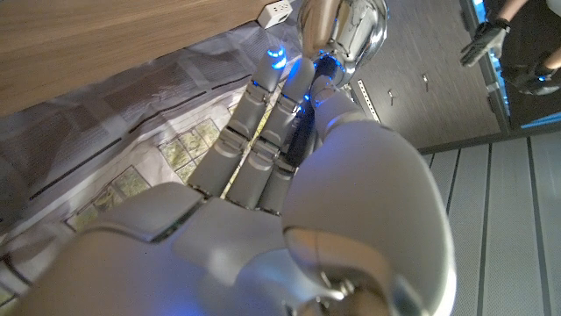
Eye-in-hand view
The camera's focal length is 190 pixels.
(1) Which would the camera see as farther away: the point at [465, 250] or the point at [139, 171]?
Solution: the point at [465, 250]
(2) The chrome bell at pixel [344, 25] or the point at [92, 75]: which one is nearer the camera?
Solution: the chrome bell at pixel [344, 25]
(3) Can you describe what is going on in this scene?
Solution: A grey robotic hand reaches toward a shiny, rounded metal object, with blue light reflecting near its fingertips. A wood-toned surface and patterned fabric are on the left, and grey panels are on the right. Dark gloved or robotic hands can be seen in the upper right corner.
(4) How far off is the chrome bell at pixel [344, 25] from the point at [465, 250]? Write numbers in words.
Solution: one thousand five hundred thirteen millimetres
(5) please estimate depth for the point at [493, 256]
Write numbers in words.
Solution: one thousand forty millimetres
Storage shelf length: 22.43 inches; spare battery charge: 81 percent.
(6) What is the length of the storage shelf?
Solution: 22.43 inches
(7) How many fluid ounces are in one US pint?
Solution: There are 16 US fluid ounces in one US pint.
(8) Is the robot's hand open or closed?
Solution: The hand is partly open, with its fingers extended toward the shiny metal object.
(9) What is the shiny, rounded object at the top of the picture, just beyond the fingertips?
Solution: A polished metal bell or bowl
